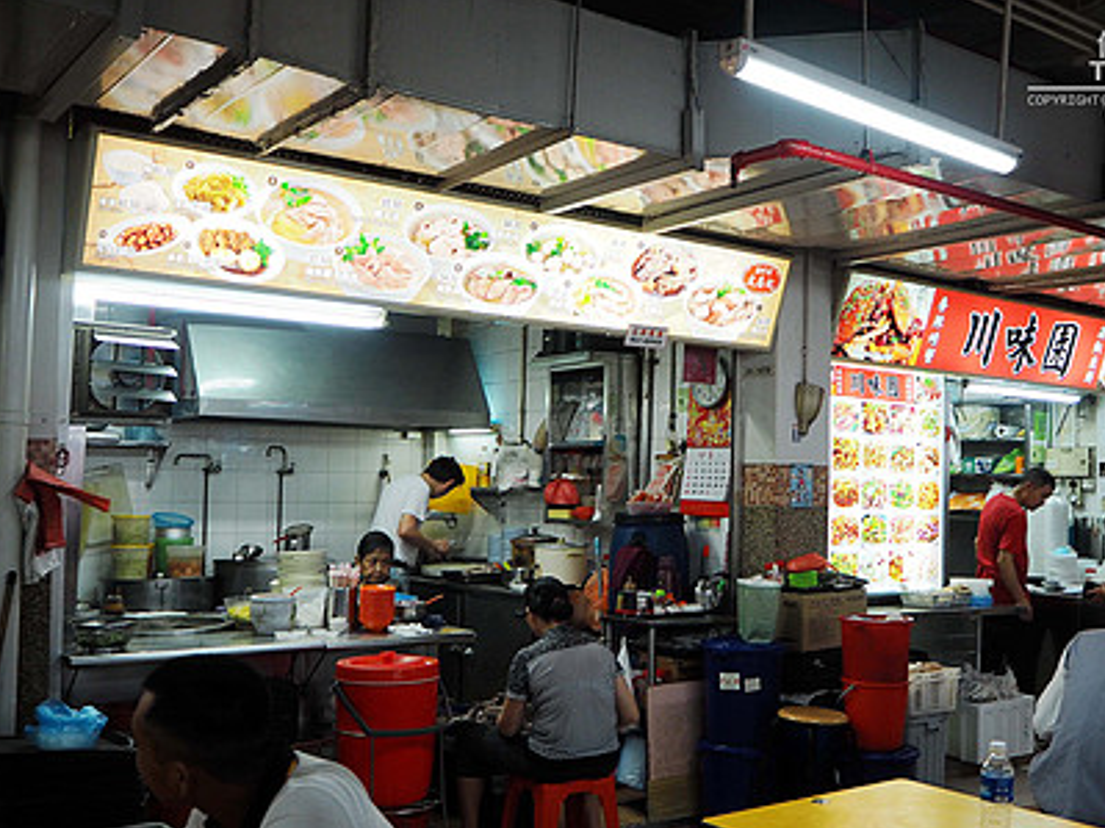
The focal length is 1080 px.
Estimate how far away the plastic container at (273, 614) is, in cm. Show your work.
Edge pixels: (249, 612), (296, 612)
Physical size ≈ 24.9 cm
Apparent size = 296 − 249 = 47 px
Depth = focal length × physical size ÷ apparent size = 1080 × 24.9 ÷ 47 = 572.2 cm
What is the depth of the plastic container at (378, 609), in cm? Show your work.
Edge pixels: (376, 584), (376, 633)
Physical size ≈ 27.2 cm
Apparent size = 633 − 584 = 49 px
Depth = focal length × physical size ÷ apparent size = 1080 × 27.2 ÷ 49 = 599.5 cm
